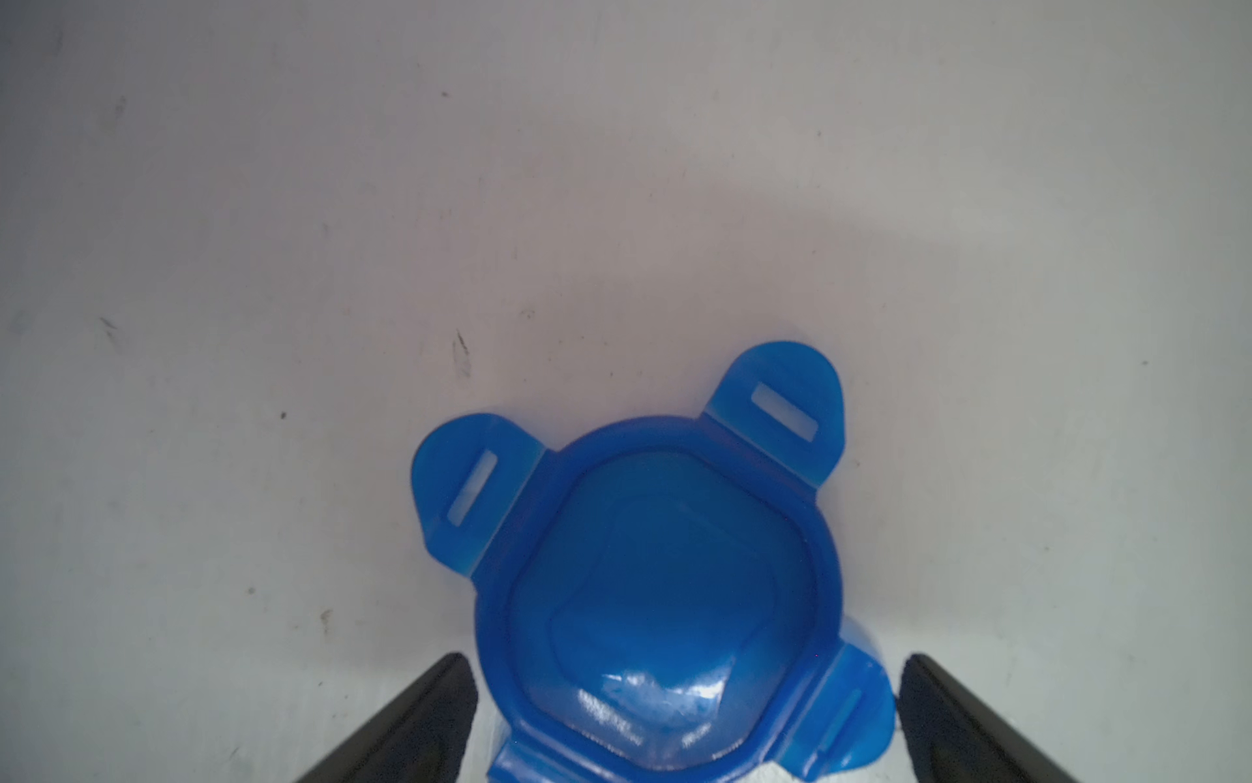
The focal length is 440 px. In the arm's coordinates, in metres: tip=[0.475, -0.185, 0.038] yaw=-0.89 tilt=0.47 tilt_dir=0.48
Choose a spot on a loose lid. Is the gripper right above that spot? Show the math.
Loose lid: at (668, 583)
Where the gripper would land: (662, 654)
Error right in the image ≈ 0.002 m
Error up in the image ≈ 0.015 m
Image right, in the arm's axes = (cos(yaw), sin(yaw)) = (cos(-0.89), sin(-0.89)) = (0.629, -0.777)
Image up, in the arm's axes = (-sin(yaw), cos(yaw)) = (0.777, 0.629)
Move = error right · image right + error up · image up = 0.002 · (0.629, -0.777) + 0.015 · (0.777, 0.629) = (0.013, 0.008) m
New position = tip + move = (0.475, -0.185) + (0.013, 0.008) = (0.488, -0.177) m
Length of the move = √(0.013² + 0.008²) = 0.015 m
Lined up (within 0.02 m)? 0.015 < 0.02, so yes
